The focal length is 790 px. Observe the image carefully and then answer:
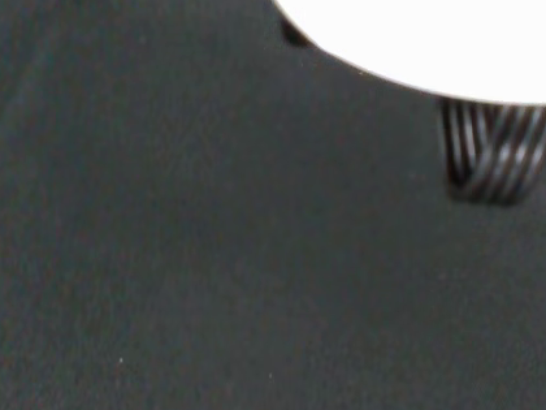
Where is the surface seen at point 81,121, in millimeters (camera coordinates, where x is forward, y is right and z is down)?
(247, -58, -25)

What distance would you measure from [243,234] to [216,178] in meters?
0.019

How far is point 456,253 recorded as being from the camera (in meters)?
0.219

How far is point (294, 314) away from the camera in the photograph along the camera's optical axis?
224 millimetres

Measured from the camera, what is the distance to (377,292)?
22.1cm

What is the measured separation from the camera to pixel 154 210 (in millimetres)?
237

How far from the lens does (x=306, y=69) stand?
0.779 feet

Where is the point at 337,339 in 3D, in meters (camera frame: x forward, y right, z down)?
(0.220, 0.018, 0.038)

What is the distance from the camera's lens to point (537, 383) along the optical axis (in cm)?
20.9

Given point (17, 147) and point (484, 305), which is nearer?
point (484, 305)

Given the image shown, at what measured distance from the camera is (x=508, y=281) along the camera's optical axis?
21.5 cm

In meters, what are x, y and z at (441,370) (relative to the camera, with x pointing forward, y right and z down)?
(0.214, 0.046, 0.045)

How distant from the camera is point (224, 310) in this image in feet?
0.746

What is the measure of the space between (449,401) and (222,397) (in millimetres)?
63

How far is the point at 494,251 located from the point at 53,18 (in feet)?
0.499

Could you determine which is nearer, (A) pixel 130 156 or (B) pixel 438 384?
(B) pixel 438 384

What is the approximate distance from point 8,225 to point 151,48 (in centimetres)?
6.9

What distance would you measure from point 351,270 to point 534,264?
1.98 inches

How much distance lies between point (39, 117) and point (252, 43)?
2.72 inches

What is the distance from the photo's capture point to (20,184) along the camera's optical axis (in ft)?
0.807
